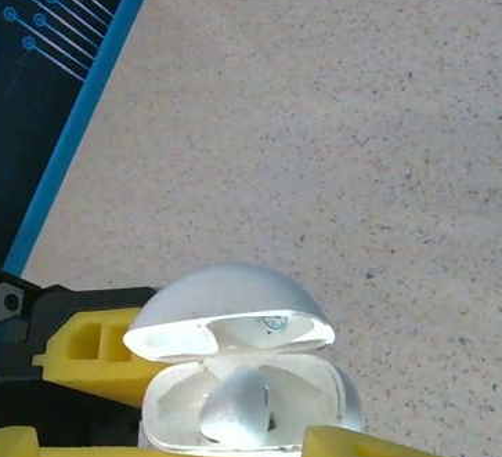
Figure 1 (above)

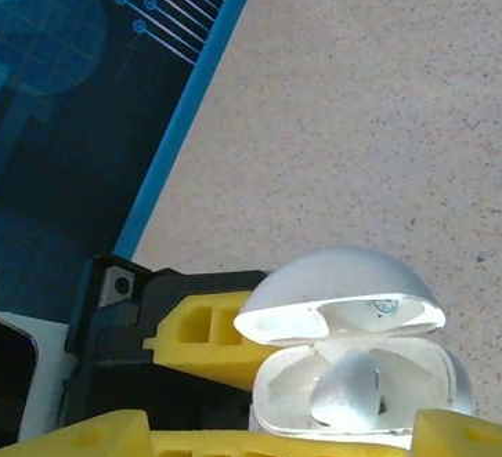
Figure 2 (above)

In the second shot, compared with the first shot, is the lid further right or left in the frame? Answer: Right.
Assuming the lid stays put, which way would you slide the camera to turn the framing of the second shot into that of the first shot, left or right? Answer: Right.
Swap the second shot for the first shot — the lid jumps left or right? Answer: Left.
